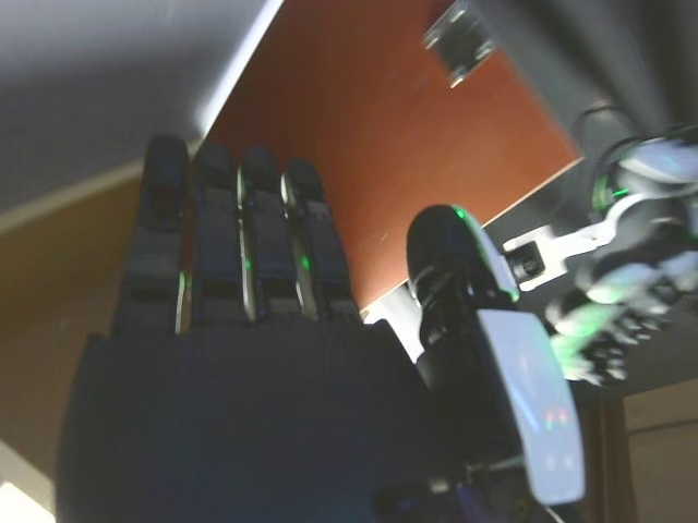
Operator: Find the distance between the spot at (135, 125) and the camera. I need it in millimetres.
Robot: ~278 mm.
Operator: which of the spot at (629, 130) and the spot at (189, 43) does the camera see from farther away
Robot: The spot at (629, 130).
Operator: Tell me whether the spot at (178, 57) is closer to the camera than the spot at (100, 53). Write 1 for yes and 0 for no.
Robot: 0
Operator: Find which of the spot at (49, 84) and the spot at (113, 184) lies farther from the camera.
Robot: The spot at (113, 184).
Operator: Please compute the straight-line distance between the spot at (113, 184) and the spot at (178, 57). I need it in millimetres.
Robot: ~120 mm.
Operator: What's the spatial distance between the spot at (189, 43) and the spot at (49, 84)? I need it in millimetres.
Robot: ~108 mm.
